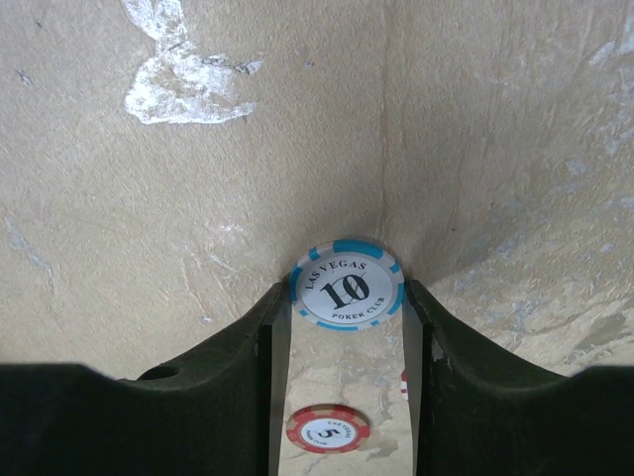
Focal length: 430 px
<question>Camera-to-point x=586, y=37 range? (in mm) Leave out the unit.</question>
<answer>98</answer>
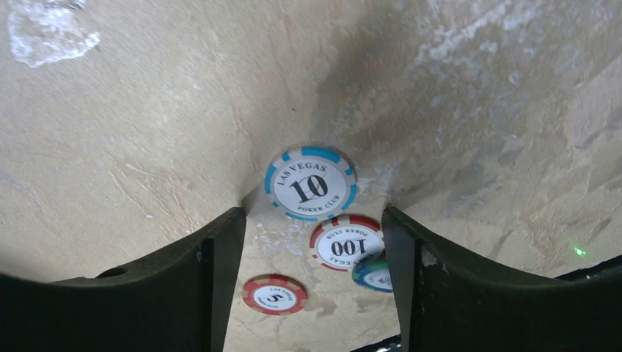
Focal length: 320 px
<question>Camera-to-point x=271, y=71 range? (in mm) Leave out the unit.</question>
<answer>112</answer>
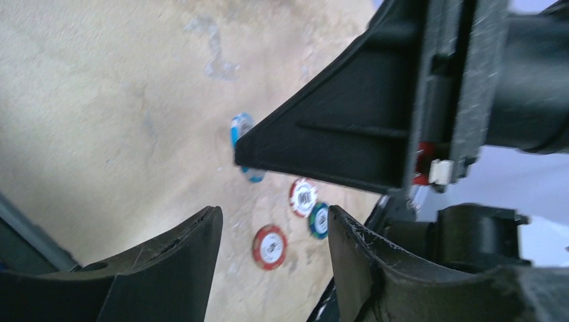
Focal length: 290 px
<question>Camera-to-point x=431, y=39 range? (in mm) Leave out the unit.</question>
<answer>99</answer>
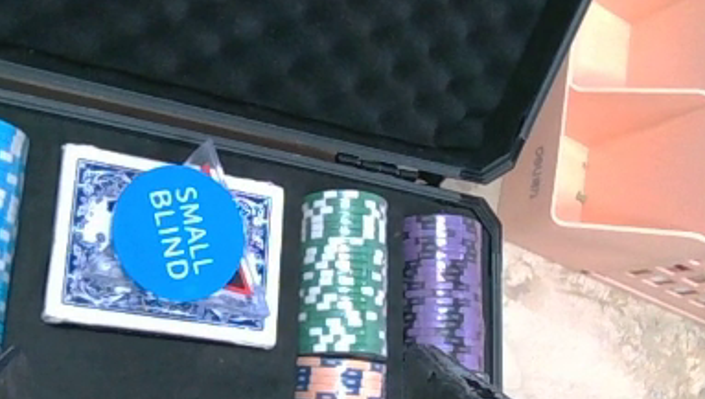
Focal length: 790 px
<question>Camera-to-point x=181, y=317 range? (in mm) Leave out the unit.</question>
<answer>285</answer>
